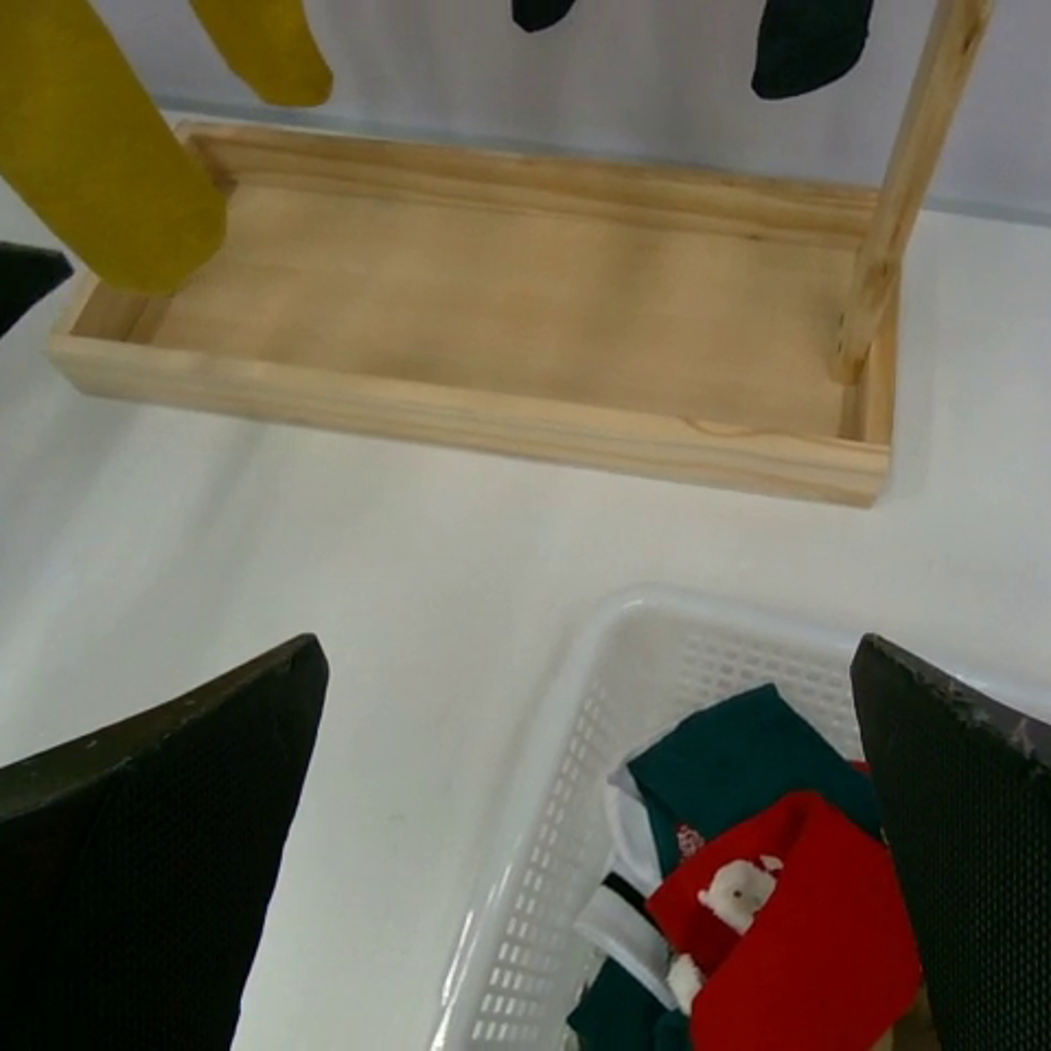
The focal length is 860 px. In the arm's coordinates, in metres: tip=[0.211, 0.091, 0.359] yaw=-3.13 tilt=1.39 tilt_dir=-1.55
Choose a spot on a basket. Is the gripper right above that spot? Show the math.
Basket: pixel (662, 651)
Where the gripper would land: (621, 889)
Gap right in the image ≈ 0.023 m
Gap up in the image ≈ 0.107 m
Image right, in the arm's axes = (cos(yaw), sin(yaw)) = (cos(-3.13), sin(-3.13)) = (-1.000, -0.012)
Image up, in the arm's axes = (-sin(yaw), cos(yaw)) = (0.012, -1.000)
Move = gap right × image right + gap up × image up = 0.023 × (-1.000, -0.012) + 0.107 × (0.012, -1.000) = (-0.022, -0.107) m
New position = tip + move = (0.211, 0.091) + (-0.022, -0.107) = (0.189, -0.016) m
Length of the move = √((-0.022)² + (-0.107)²) = 0.109 m
Lined up (within 0.02 m)? 0.109 ≥ 0.02, so no
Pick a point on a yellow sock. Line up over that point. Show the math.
Yellow sock: pixel (33, 75)
Where the gripper would land: (621, 889)
Gap right in the image ≈ -0.236 m
Gap up in the image ≈ 0.281 m
Image right, in the arm's axes = (cos(yaw), sin(yaw)) = (cos(-3.13), sin(-3.13)) = (-1.000, -0.012)
Image up, in the arm's axes = (-sin(yaw), cos(yaw)) = (0.012, -1.000)
Move = gap right × image right + gap up × image up = -0.236 × (-1.000, -0.012) + 0.281 × (0.012, -1.000) = (0.239, -0.278) m
New position = tip + move = (0.211, 0.091) + (0.239, -0.278) = (0.450, -0.187) m
Length of the move = √(0.239² + (-0.278)²) = 0.367 m
Already lined up (within 0.02 m)? 0.367 ≥ 0.02, so no
